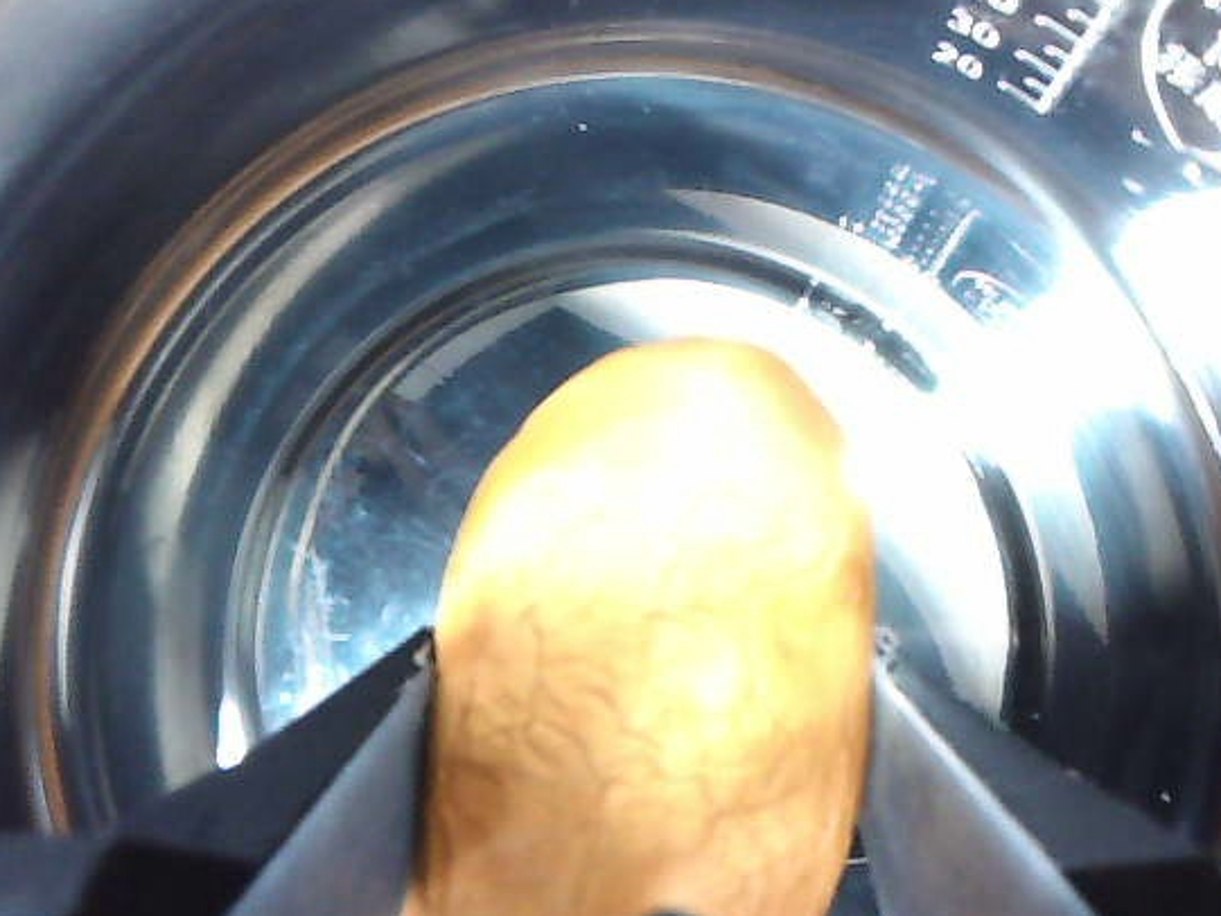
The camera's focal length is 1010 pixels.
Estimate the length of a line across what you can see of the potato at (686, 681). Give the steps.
Real size ~ 5.0 cm
Edge pixels: (434, 652), (869, 703)
Size in pixels = sqrt((869 - 434)**2 + (703 - 652)**2) = 438 px
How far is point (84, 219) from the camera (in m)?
0.134
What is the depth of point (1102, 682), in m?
0.157
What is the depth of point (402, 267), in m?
0.172
